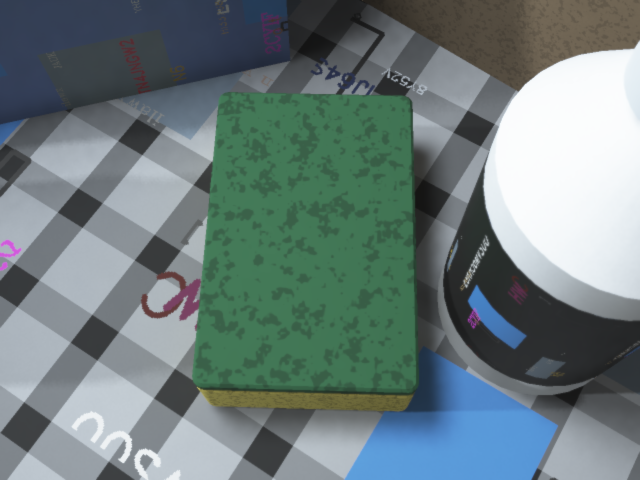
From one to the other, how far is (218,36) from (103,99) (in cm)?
5.7

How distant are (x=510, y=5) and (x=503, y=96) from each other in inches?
1.73

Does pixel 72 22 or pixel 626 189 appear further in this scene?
pixel 72 22

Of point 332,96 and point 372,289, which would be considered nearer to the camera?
point 372,289

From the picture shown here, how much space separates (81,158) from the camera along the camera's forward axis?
30.2cm

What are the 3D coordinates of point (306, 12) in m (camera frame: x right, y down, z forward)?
(-0.006, -0.100, 0.330)

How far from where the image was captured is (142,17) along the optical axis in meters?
0.273

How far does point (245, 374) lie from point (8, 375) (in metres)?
0.094

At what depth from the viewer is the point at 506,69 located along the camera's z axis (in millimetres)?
307

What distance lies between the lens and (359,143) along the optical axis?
0.265 meters

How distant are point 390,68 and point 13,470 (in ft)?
0.691

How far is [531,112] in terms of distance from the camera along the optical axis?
17.9 cm

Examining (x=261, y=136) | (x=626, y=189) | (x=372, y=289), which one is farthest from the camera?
(x=261, y=136)

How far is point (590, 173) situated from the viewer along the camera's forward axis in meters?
0.162

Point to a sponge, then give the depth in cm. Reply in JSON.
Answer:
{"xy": [310, 254], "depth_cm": 24.8}

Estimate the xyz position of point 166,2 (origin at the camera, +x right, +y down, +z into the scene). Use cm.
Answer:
(-5.5, -8.5, 26.9)

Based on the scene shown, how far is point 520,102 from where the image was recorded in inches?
7.31

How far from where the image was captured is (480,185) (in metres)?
0.202
